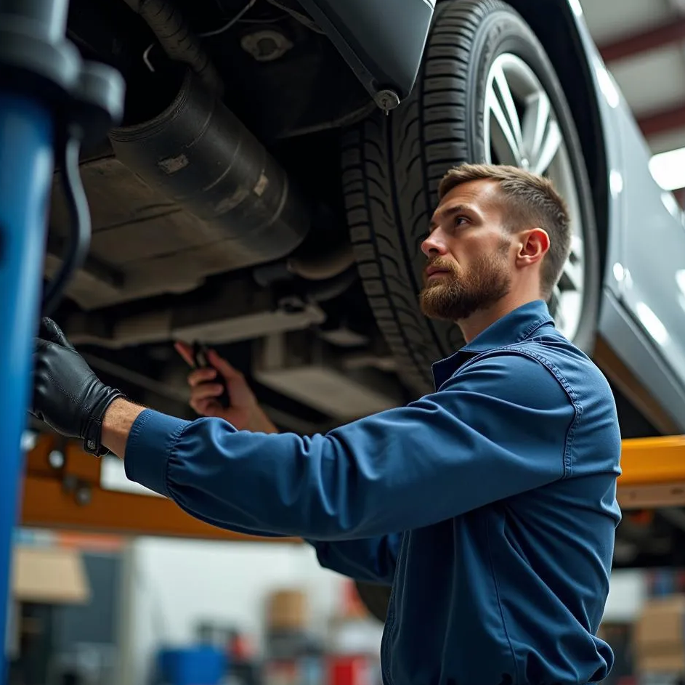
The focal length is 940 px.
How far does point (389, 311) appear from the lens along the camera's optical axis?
1654 mm

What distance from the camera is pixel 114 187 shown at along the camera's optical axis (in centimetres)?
159

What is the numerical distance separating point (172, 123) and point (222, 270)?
49cm

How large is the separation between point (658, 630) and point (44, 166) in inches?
261

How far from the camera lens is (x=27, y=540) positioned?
26.2ft

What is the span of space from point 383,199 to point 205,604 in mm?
10300

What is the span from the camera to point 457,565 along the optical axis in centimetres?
110

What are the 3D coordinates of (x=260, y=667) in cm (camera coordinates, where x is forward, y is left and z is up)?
(1007, 88, -348)

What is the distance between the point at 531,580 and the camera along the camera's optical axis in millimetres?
1075

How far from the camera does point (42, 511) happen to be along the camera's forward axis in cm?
223

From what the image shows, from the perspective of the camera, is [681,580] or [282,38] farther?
[681,580]

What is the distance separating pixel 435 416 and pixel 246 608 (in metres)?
11.2

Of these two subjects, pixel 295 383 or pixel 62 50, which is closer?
pixel 62 50

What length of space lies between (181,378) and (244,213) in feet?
2.79

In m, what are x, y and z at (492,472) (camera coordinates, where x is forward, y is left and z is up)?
(1.02, -0.16, -0.14)

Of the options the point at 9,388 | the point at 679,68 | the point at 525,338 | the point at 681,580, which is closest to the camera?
the point at 9,388

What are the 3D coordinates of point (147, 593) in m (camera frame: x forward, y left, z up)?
(10.12, 2.10, -2.70)

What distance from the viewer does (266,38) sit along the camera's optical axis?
145 centimetres

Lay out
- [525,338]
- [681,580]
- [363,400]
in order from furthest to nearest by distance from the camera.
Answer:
1. [681,580]
2. [363,400]
3. [525,338]

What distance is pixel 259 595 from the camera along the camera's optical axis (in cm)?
1197

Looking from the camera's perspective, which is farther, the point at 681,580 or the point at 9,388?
the point at 681,580

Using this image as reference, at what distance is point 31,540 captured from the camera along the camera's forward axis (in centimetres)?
821

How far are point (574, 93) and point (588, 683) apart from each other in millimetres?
1257
